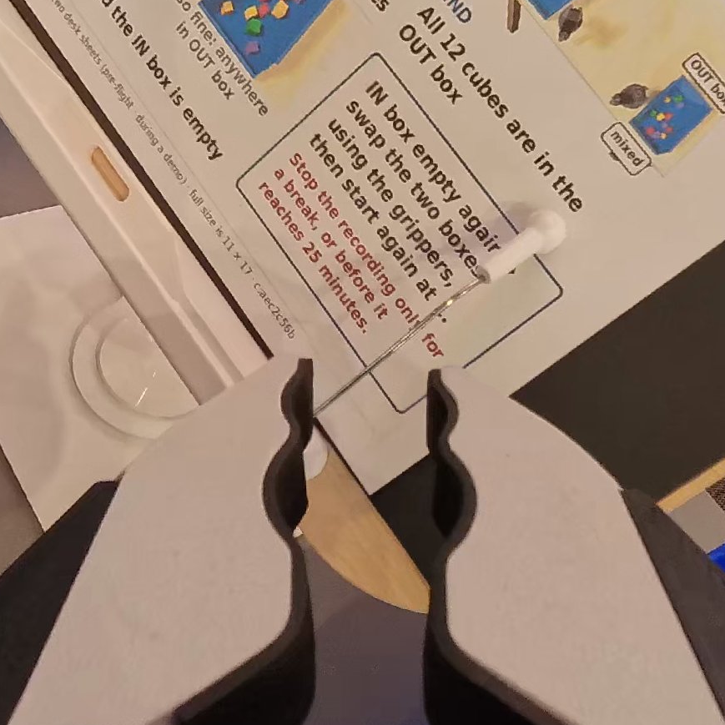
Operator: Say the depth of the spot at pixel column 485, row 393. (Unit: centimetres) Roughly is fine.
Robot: Depth: 12 centimetres.
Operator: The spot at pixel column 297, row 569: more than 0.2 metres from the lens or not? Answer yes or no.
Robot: No
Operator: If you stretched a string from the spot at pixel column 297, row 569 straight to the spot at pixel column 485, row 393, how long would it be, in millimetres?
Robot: The distance is about 51 millimetres.
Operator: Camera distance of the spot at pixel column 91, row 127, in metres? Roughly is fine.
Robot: I'd estimate 0.21 metres.
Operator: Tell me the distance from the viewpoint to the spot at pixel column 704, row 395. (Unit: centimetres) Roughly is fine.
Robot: It's about 16 centimetres away.
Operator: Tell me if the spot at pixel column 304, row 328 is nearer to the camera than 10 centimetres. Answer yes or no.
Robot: No
